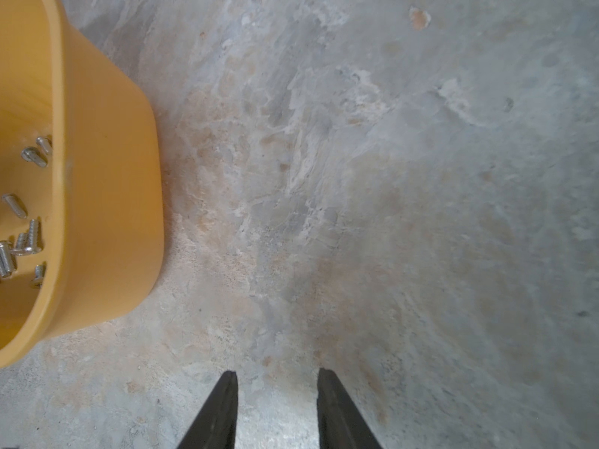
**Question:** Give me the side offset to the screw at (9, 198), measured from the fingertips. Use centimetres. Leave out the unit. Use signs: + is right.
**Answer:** -22.2

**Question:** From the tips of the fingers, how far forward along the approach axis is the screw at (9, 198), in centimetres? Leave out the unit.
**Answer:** 13.5

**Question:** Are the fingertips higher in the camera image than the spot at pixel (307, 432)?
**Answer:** yes

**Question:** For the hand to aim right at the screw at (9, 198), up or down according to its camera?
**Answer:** up

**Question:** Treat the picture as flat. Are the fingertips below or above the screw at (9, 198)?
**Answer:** below

